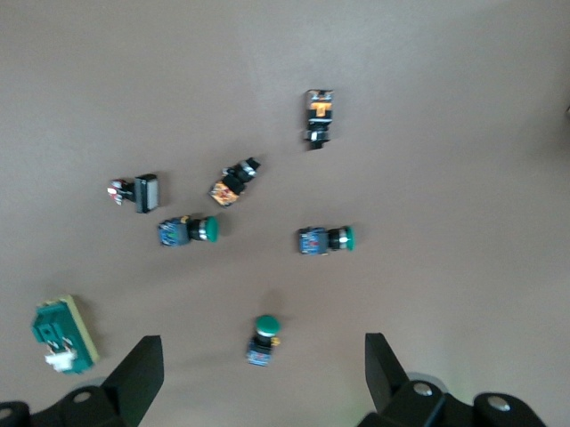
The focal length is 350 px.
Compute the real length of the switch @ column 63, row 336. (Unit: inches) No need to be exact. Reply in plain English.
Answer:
I'd guess 5 inches.
